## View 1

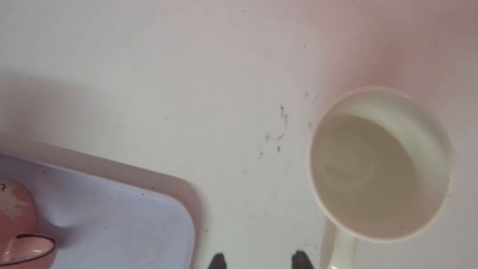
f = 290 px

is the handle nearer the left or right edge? right
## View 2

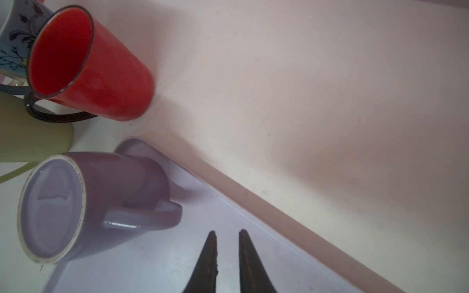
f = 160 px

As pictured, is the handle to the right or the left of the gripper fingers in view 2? left
